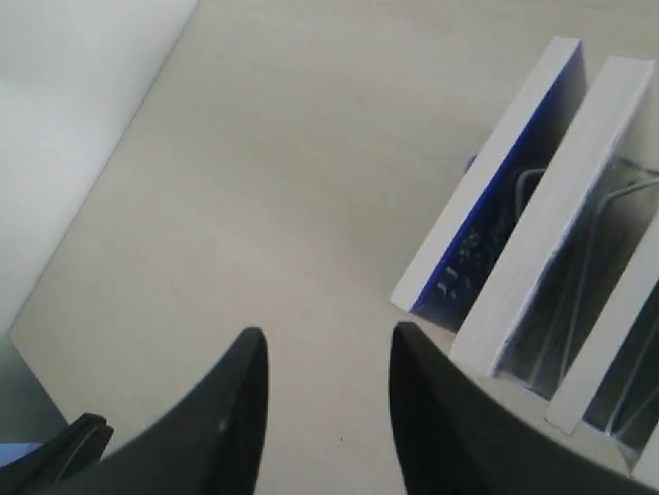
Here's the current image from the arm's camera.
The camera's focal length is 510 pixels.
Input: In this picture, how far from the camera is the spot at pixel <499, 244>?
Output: Approximately 264 millimetres.
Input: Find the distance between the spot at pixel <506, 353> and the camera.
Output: Approximately 205 millimetres.
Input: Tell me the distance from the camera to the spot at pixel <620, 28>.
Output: Approximately 433 millimetres.
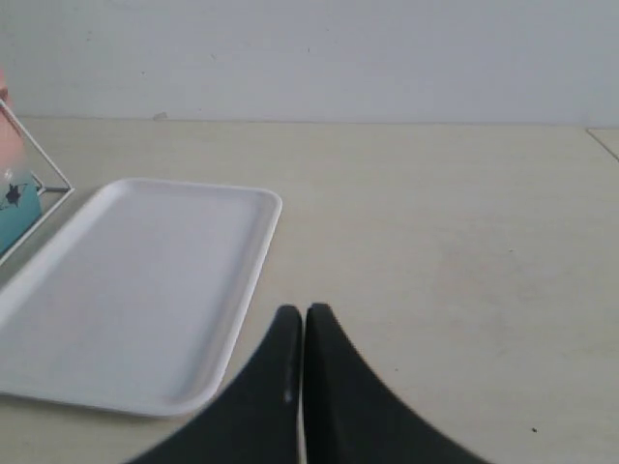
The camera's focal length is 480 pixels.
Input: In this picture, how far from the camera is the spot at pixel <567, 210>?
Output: Approximately 484 millimetres.
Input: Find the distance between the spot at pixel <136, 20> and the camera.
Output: Approximately 604 millimetres.
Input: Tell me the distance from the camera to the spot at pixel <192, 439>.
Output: Approximately 64 millimetres.
